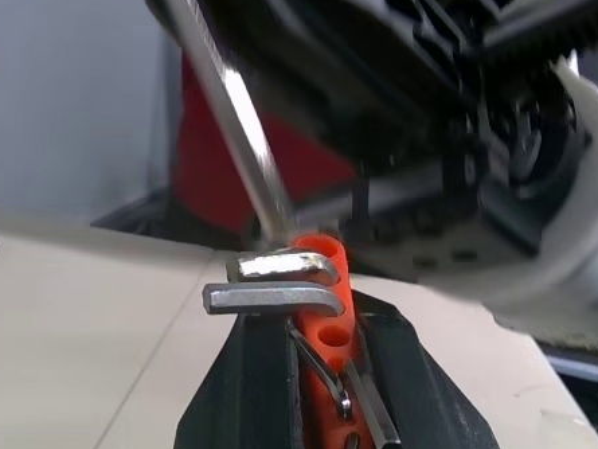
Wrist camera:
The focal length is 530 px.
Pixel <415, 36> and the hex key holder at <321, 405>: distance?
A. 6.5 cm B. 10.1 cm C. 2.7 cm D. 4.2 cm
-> A.
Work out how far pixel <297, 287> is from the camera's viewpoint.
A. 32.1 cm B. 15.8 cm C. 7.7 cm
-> C.
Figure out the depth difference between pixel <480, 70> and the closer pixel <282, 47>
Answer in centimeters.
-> 2.2 cm
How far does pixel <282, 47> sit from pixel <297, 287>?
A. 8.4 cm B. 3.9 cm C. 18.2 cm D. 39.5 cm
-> B.
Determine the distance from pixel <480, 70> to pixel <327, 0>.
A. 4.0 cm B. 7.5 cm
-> A.
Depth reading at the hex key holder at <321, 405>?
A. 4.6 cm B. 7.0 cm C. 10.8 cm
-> B.
